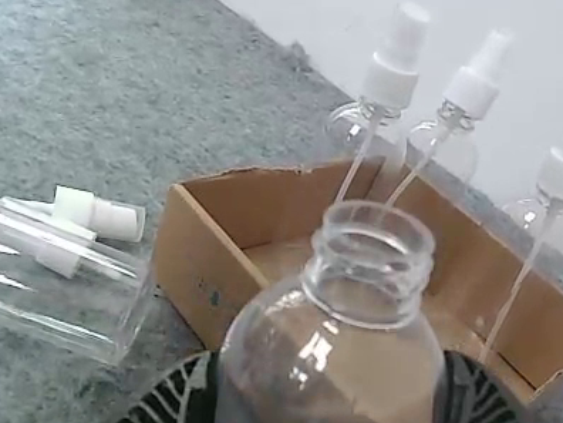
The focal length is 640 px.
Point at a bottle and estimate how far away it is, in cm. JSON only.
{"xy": [331, 361], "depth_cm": 11.7}
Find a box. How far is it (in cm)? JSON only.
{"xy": [259, 228], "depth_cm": 33.8}
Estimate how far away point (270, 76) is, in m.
0.55
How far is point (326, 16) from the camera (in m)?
0.57
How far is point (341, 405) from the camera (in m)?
0.12
